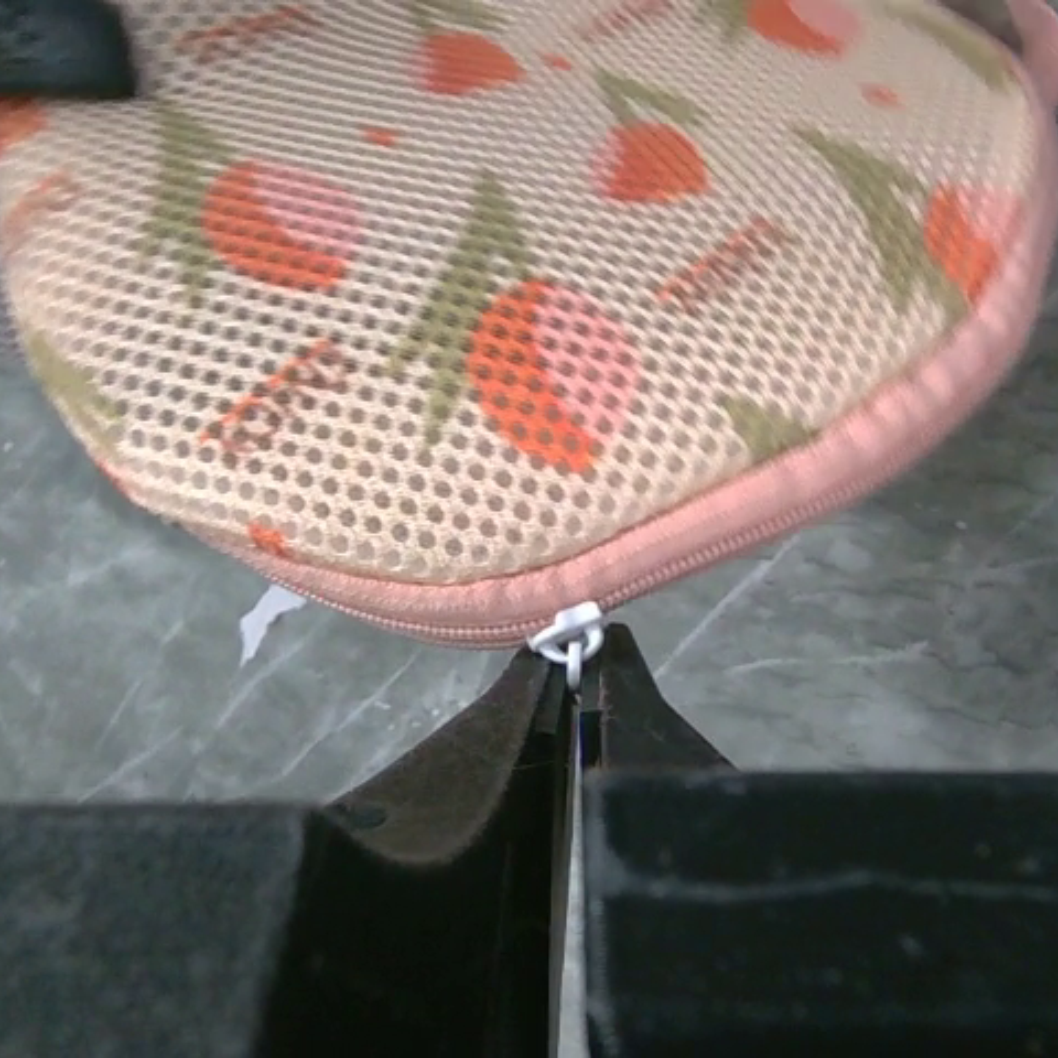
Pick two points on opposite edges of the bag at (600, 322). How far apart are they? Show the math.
Actual span ≈ 14.1 cm
Endpoints: (16, 322), (1030, 322)
Span in pixels = 1030 − 16 = 1014 px
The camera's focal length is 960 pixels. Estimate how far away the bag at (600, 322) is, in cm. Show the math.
Depth = focal length × actual span / span in pixels = 960 × 14.1 / 1014 = 13.3 cm
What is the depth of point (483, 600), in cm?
11.8
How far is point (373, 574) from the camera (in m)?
0.116
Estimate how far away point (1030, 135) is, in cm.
15.4
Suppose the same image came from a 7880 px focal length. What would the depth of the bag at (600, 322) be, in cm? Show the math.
Depth = focal length × actual span / span in pixels = 7880 × 14.1 / 1014 = 109.6 cm
